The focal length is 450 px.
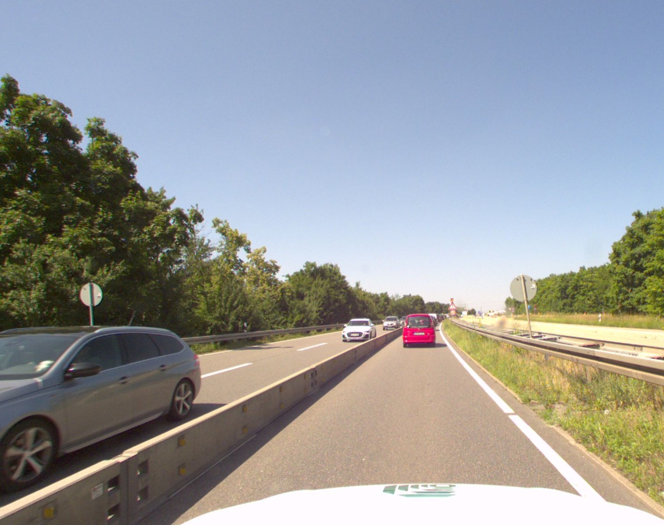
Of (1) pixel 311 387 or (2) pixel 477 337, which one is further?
(2) pixel 477 337

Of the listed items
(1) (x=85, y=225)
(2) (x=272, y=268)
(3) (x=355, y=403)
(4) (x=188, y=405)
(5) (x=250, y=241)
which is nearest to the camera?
(4) (x=188, y=405)

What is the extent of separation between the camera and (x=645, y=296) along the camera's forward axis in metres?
39.1

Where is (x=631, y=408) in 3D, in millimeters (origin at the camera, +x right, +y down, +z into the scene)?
(3680, 1743, 4814)

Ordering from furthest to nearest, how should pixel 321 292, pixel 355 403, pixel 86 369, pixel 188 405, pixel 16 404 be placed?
pixel 321 292 → pixel 355 403 → pixel 188 405 → pixel 86 369 → pixel 16 404

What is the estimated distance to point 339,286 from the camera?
62.3 meters

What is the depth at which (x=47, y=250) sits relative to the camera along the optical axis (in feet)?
62.9

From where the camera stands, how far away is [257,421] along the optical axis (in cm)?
615

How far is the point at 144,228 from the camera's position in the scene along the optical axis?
22.8m

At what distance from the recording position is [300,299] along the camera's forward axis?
56843 millimetres

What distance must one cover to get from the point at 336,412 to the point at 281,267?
44.0m

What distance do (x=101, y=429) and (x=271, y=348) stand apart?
18716mm

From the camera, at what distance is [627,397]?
230 inches

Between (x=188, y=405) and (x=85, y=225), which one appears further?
(x=85, y=225)

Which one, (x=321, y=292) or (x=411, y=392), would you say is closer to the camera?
(x=411, y=392)

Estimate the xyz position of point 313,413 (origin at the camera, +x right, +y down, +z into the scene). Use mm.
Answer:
(-272, 2356, 7052)

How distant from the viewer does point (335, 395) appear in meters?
8.69

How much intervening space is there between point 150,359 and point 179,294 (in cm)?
2243

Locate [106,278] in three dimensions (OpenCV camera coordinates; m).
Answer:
(-8.99, 0.76, 20.46)

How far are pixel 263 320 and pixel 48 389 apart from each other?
103 feet

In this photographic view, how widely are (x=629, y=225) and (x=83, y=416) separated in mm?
48842

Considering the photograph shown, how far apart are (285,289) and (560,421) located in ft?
148

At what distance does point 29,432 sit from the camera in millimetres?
5064
